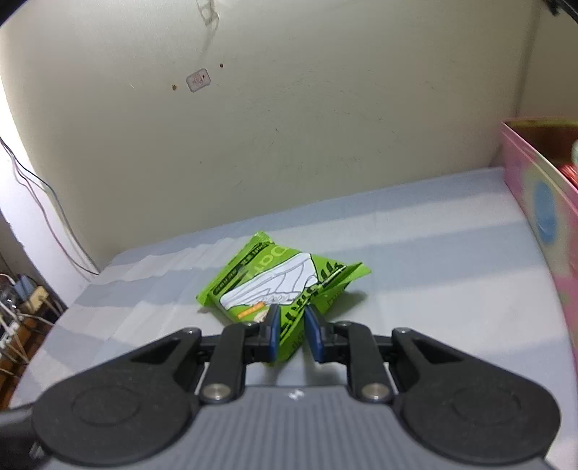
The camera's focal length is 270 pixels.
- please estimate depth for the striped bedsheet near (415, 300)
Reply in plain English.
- From the viewpoint of this photo, the striped bedsheet near (415, 300) is 16.5 cm away.
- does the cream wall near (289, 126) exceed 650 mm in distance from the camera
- nope
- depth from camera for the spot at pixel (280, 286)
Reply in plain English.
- Looking through the camera, the spot at pixel (280, 286) is about 17.0 cm away.
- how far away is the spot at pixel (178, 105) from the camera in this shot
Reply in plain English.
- The z-distance from the camera to the spot at pixel (178, 105) is 30.3 cm.
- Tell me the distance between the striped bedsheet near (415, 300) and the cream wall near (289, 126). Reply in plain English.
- The distance of the striped bedsheet near (415, 300) from the cream wall near (289, 126) is about 24.5 cm.
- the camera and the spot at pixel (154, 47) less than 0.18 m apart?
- nope
